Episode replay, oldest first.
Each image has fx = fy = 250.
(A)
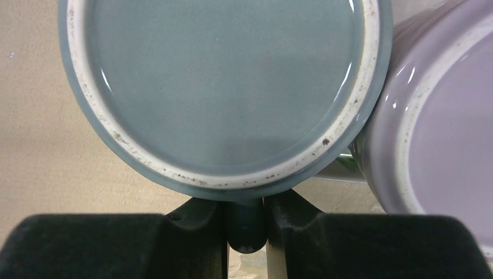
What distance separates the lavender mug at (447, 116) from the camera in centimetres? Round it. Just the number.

8

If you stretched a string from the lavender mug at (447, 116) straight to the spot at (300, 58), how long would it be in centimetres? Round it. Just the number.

5

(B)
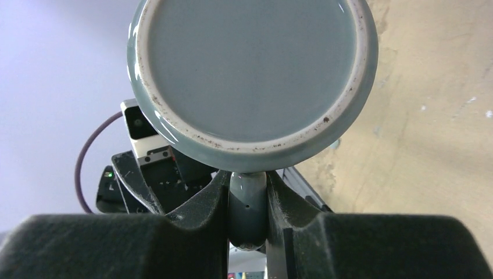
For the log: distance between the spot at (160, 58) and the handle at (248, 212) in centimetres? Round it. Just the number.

7

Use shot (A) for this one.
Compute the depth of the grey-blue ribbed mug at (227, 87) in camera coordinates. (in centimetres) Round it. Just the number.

8

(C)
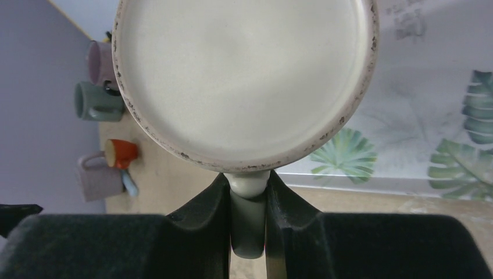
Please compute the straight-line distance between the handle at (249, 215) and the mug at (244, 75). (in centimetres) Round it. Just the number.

6

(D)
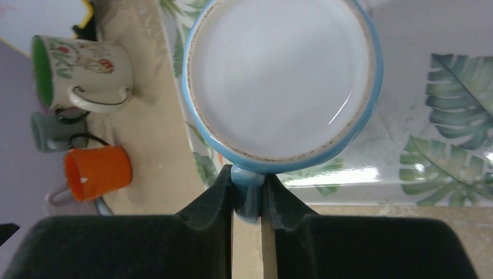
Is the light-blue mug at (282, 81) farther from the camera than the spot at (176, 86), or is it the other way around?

spot at (176, 86)

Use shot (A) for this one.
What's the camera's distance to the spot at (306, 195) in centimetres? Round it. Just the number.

19

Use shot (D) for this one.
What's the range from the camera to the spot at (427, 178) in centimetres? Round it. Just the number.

17

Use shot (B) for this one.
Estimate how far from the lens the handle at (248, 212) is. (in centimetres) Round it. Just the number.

11

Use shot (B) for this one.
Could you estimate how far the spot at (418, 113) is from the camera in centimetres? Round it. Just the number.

30

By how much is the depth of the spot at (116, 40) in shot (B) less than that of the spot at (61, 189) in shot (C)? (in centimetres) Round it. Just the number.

9

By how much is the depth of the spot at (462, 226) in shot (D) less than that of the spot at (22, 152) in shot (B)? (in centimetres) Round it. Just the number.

48

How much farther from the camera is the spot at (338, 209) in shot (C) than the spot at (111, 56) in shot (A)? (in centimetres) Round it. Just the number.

19

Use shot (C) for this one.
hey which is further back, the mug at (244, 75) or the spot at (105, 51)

spot at (105, 51)

